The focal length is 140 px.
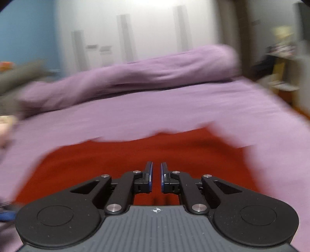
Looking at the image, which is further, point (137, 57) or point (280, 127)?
point (137, 57)

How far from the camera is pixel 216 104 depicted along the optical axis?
0.430 metres

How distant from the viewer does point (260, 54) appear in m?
1.830

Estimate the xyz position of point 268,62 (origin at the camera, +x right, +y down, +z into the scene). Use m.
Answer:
(1.546, -0.957, 1.387)

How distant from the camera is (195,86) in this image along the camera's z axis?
2.127 ft

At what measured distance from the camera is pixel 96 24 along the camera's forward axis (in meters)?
1.577

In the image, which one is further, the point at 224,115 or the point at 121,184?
the point at 224,115

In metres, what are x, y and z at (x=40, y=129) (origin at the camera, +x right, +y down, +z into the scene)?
(-0.573, -0.011, 0.543)

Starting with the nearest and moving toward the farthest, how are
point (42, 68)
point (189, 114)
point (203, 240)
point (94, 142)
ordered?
point (203, 240)
point (94, 142)
point (189, 114)
point (42, 68)

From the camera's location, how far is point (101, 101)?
28.16 inches

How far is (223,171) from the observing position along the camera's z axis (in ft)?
0.655

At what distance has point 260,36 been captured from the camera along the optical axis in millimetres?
1637

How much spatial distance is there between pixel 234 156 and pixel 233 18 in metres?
3.632

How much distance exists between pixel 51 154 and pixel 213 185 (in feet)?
1.358

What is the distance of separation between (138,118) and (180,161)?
0.807 ft

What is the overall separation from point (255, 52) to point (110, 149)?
303.5 centimetres

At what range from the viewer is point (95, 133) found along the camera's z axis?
1.333 feet
